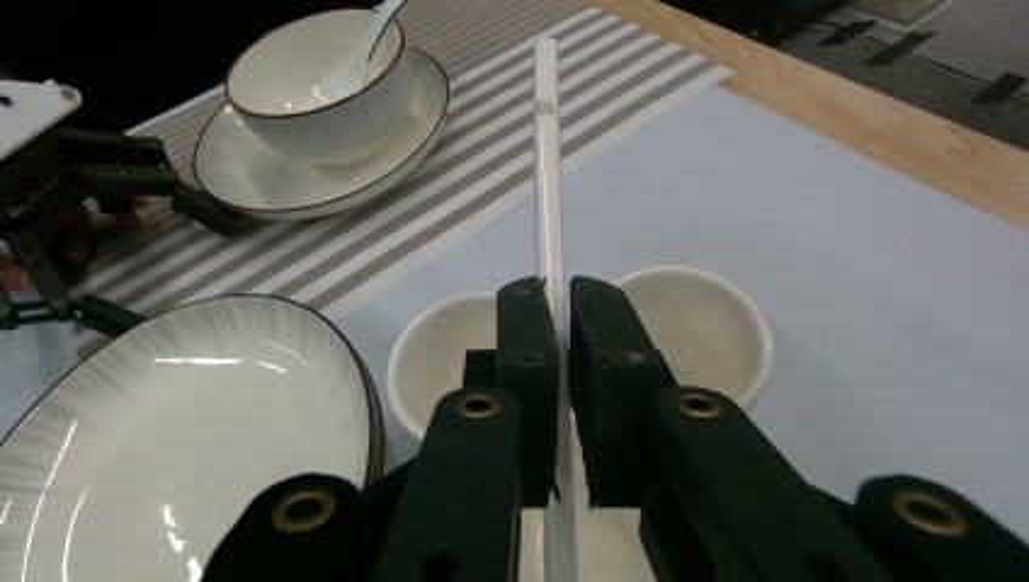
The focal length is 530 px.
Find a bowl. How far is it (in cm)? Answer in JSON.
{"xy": [705, 323], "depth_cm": 20.1}
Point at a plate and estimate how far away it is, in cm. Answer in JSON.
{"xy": [280, 187], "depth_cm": 35.8}
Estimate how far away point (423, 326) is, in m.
0.202
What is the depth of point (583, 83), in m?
0.386
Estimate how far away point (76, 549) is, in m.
0.230
